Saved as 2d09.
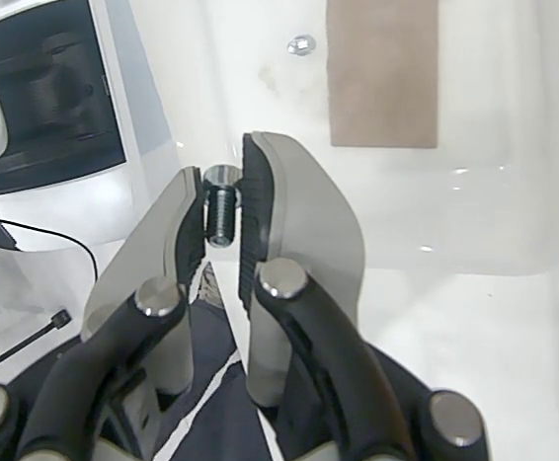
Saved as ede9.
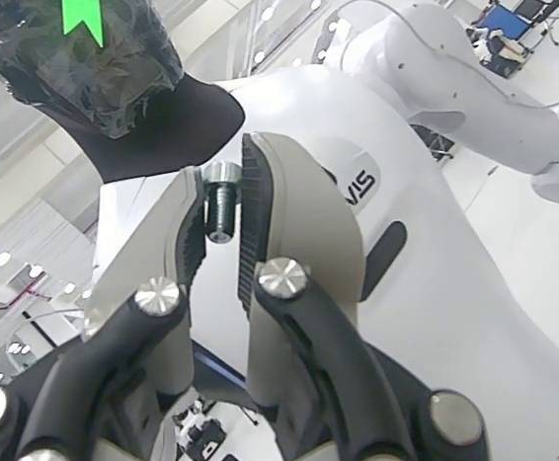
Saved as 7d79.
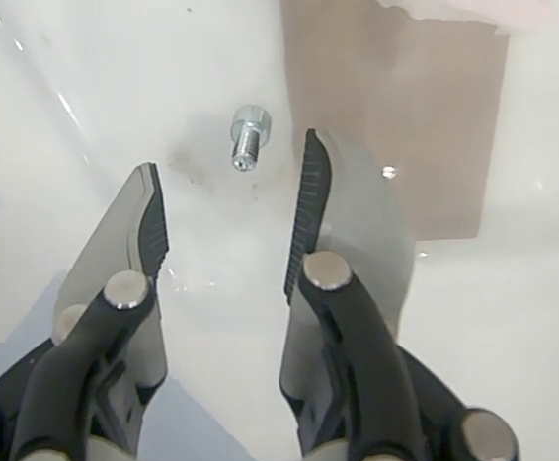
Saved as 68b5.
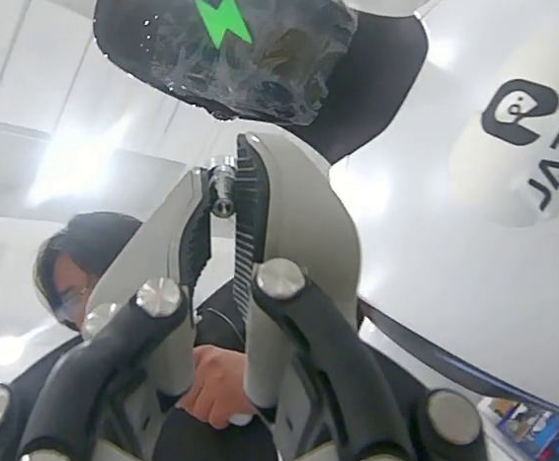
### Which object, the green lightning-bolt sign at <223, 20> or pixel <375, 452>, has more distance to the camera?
The green lightning-bolt sign at <223, 20>.

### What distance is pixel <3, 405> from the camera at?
0.069 meters.

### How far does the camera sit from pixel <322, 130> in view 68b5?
0.379 meters.

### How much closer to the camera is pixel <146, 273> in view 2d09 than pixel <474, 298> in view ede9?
0.308 meters.

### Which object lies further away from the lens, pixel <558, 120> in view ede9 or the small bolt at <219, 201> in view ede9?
Pixel <558, 120> in view ede9.

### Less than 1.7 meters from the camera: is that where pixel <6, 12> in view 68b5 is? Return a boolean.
False

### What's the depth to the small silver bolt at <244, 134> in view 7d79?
0.140 meters.

